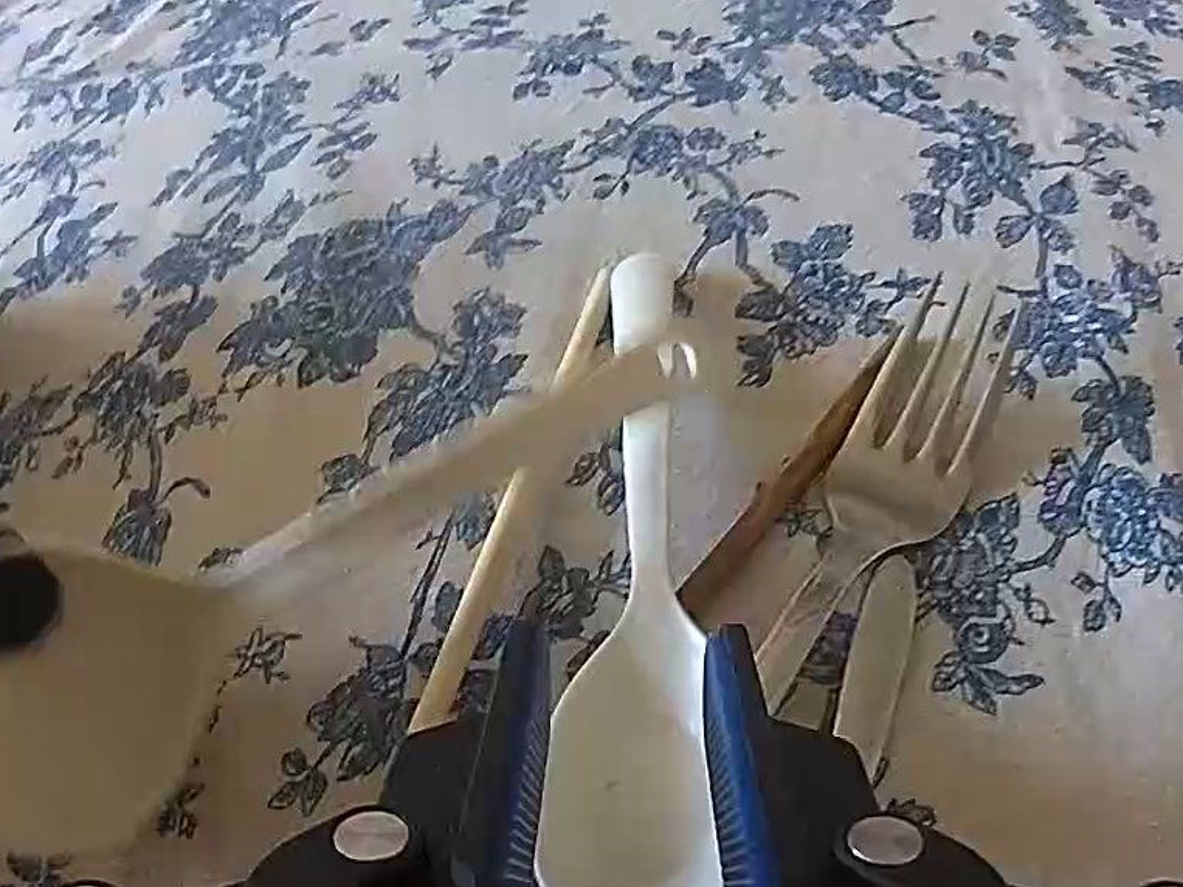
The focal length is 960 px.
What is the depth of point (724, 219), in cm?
23.8
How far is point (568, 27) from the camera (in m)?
0.32
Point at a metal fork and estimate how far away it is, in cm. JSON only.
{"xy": [893, 484], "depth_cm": 18.0}
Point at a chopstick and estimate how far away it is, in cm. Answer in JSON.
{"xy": [807, 462], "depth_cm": 18.5}
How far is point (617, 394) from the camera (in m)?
0.18
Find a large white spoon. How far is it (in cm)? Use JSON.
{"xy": [627, 835], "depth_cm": 13.8}
